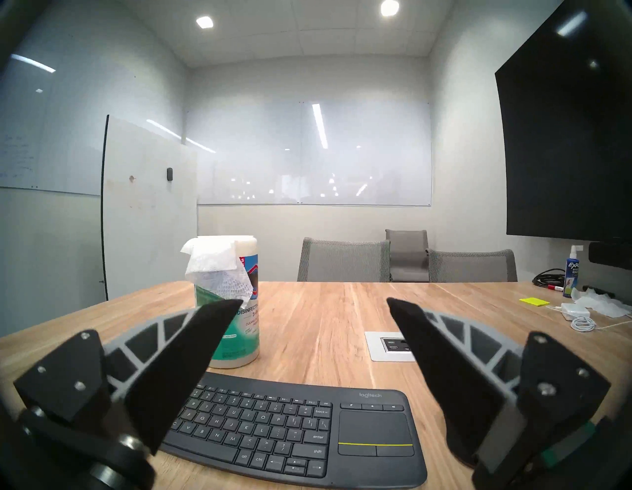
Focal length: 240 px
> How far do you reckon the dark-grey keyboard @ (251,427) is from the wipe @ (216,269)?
around 20.5 cm
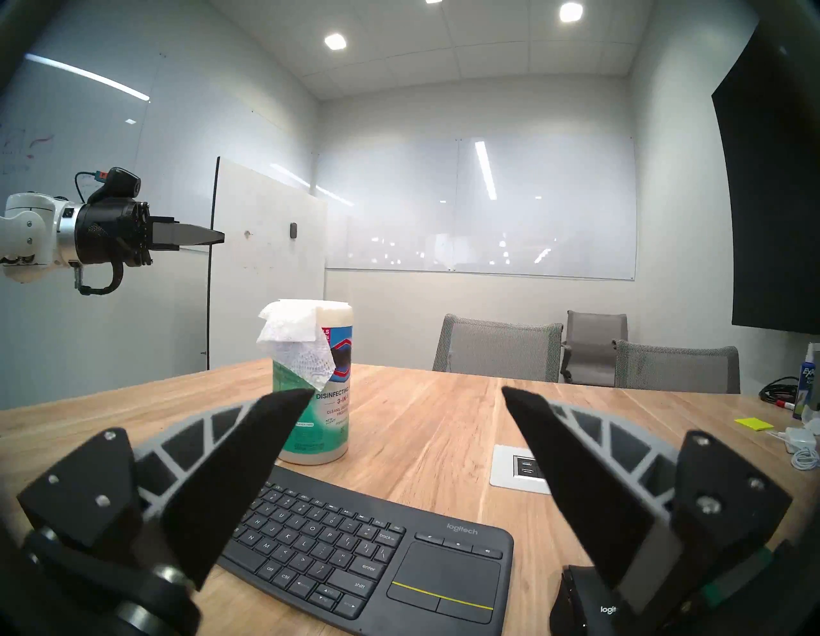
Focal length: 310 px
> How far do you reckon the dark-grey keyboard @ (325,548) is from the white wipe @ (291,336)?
around 22.2 cm
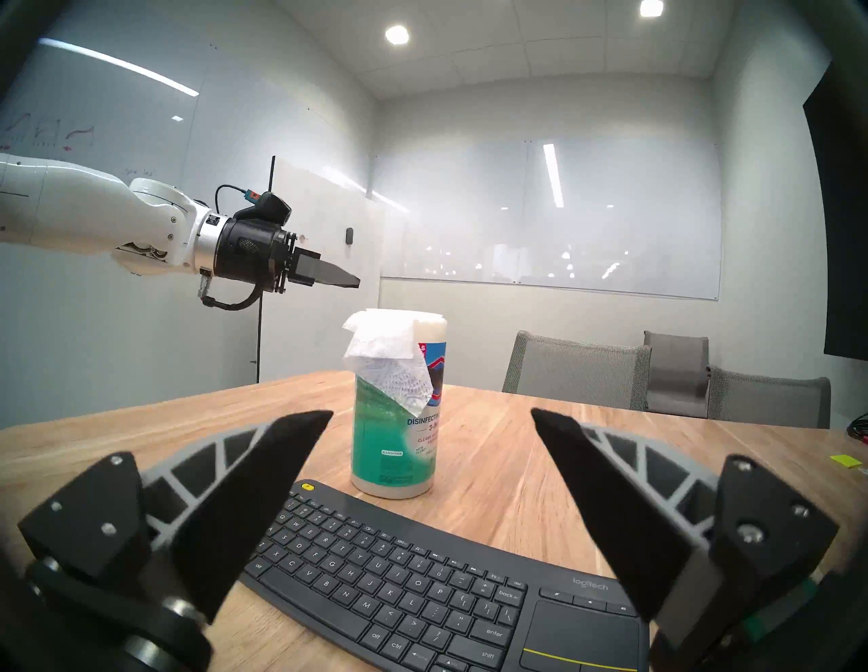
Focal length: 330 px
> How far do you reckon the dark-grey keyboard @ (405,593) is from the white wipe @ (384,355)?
around 20.7 cm
